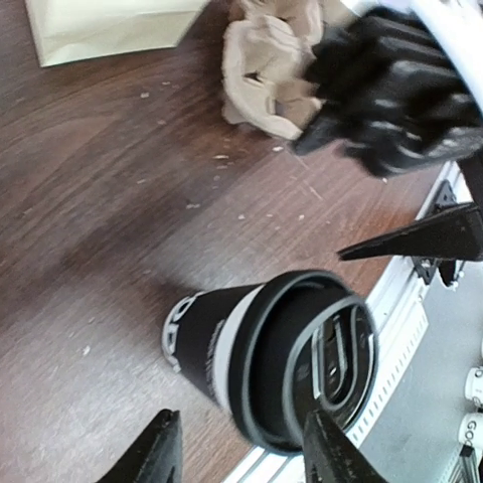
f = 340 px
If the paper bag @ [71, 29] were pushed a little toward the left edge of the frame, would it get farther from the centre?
yes

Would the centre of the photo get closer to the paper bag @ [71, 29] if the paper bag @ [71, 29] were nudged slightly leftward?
no

